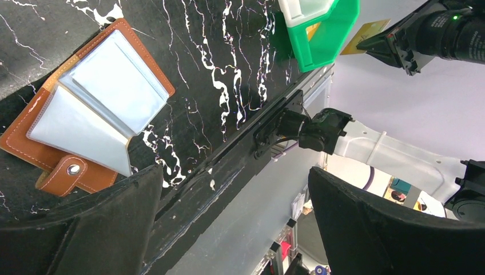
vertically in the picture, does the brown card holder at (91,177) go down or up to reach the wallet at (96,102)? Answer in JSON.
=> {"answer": "up"}
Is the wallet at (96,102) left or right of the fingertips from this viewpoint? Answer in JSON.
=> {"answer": "left"}
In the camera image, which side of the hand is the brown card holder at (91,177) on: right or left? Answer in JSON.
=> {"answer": "left"}
